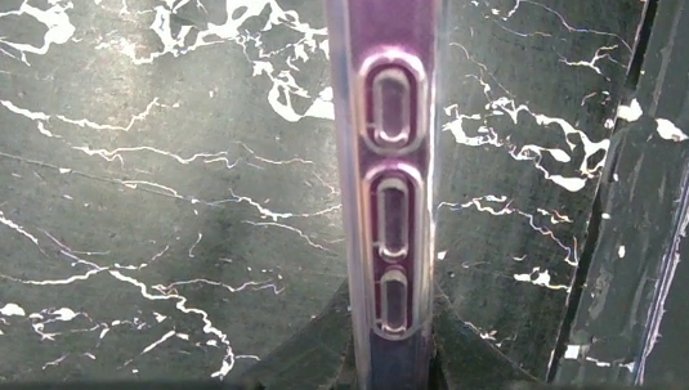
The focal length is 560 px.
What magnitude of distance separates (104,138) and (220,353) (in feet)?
0.40

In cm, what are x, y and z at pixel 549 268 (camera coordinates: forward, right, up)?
(34.5, 13.2, -4.7)

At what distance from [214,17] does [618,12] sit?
9.76 inches

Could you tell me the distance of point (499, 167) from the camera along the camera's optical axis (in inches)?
13.02

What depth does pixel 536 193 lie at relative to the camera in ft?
1.11

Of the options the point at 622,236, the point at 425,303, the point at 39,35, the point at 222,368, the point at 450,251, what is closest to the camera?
the point at 425,303

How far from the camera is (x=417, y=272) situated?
0.207 ft

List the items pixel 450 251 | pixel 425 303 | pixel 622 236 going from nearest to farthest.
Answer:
pixel 425 303
pixel 450 251
pixel 622 236

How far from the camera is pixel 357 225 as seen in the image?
61 mm

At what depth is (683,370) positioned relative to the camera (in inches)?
14.90

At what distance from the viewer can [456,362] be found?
0.270 feet

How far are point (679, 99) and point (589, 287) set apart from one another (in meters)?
0.14

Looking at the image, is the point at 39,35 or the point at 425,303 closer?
the point at 425,303

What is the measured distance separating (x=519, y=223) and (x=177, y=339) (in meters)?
0.21

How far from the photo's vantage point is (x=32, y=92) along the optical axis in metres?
0.27

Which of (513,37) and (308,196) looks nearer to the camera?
(308,196)

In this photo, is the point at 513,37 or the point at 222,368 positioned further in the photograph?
the point at 513,37

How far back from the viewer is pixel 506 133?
330 millimetres

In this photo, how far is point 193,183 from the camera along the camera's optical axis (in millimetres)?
290

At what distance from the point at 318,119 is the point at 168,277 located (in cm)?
11.2

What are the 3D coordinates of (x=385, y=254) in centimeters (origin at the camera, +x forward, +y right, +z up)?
(6.2, 0.5, -0.7)

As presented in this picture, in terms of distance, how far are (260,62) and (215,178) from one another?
6.3cm

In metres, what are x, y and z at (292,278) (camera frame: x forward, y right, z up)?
(0.305, -0.027, -0.045)
